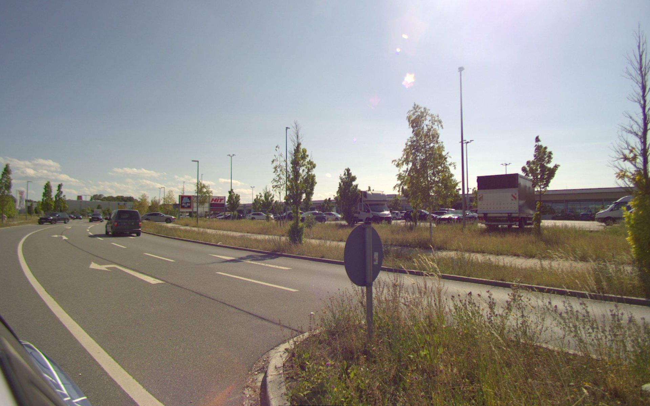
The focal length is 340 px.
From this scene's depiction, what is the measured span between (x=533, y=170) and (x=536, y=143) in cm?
137

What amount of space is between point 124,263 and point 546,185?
20.1 metres

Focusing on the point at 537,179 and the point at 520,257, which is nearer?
the point at 520,257

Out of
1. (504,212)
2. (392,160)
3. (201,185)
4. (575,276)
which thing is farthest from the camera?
(201,185)

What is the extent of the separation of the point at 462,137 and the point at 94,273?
2143 centimetres

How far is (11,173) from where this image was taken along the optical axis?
39.7m

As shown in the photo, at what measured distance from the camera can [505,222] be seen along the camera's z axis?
20.2 m

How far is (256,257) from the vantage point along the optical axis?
40.6 ft

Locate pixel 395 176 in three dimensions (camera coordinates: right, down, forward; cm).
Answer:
(408, -134, 1835)

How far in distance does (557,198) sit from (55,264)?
90.0 metres

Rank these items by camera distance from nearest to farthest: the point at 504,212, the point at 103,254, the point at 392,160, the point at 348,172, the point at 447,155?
the point at 103,254
the point at 447,155
the point at 392,160
the point at 504,212
the point at 348,172

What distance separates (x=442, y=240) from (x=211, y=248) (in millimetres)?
11410

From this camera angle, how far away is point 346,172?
29759mm

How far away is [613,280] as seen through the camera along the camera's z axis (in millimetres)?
6930

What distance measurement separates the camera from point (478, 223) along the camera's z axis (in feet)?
72.6

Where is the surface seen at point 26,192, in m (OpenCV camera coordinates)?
(-54.40, -1.76, 62.63)

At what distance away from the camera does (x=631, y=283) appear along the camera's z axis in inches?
271

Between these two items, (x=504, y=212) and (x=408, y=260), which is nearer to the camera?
(x=408, y=260)

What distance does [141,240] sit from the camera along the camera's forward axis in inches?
829

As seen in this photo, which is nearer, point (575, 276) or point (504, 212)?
point (575, 276)

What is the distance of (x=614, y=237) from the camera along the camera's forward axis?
15.6 m

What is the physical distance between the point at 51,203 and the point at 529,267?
70616 millimetres

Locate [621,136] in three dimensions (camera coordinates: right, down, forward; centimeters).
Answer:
(679, -142, 761)
